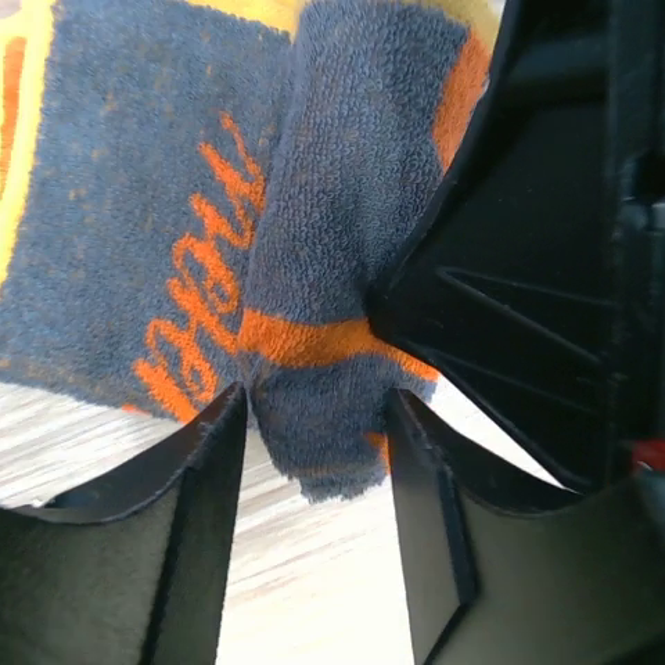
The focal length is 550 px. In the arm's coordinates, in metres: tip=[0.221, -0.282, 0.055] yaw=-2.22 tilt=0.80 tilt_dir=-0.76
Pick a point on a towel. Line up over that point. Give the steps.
Towel: at (204, 172)
Where the gripper would land: (321, 402)
Error right in the picture: about -0.033 m
Error up in the picture: about 0.067 m
Picture right, in the arm's axes = (cos(yaw), sin(yaw)) = (cos(-2.22), sin(-2.22)) = (-0.605, -0.797)
Picture up, in the arm's axes = (-sin(yaw), cos(yaw)) = (0.797, -0.605)
Move = error right * picture right + error up * picture up = -0.033 * (-0.605, -0.797) + 0.067 * (0.797, -0.605) = (0.073, -0.014) m
New position = tip + move = (0.221, -0.282) + (0.073, -0.014) = (0.294, -0.296) m
Distance to move = sqrt(0.073^2 + (-0.014)^2) = 0.074 m
Lined up to begin with (within 0.02 m)? 0.074 >= 0.02, so no
